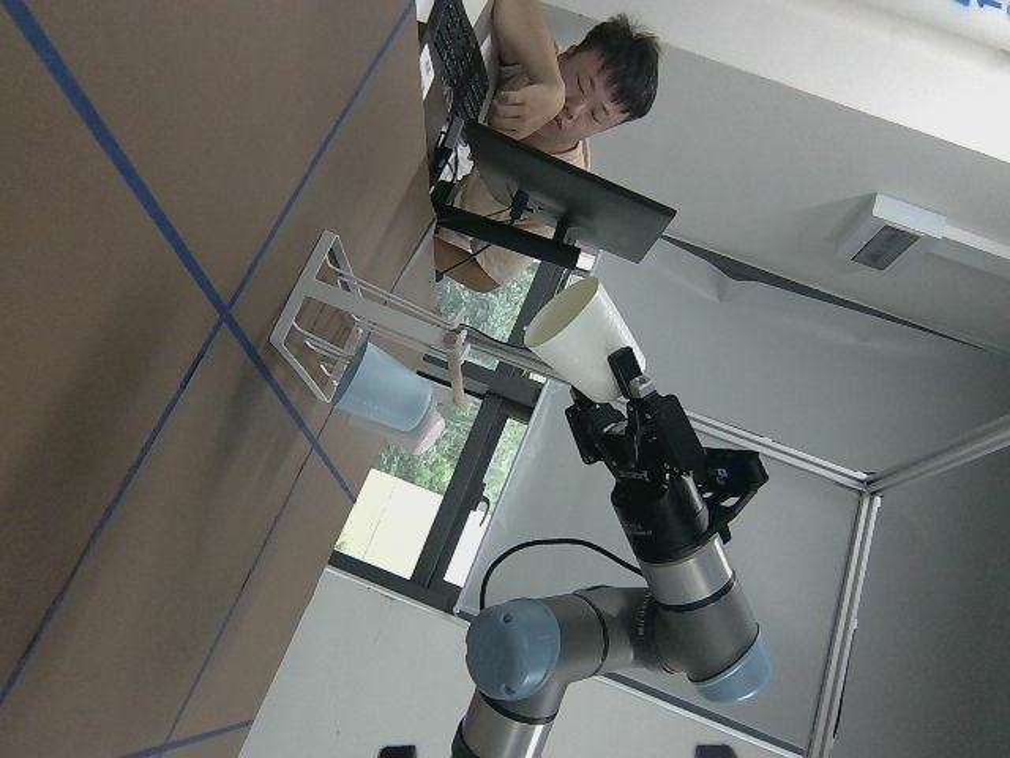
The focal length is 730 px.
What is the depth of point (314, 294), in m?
0.737
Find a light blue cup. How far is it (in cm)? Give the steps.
Location: (381, 390)
Opposite edges: (345, 371), (426, 411)
Span in the image = √((426 - 345)² + (411 - 371)²) = 90 px
True span ≈ 9.0 cm
Distance = focal length · true span / span in the image = 730 · 9.0 / 90 = 73.0 cm
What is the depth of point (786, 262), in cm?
293.5
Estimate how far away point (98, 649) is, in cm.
61.5
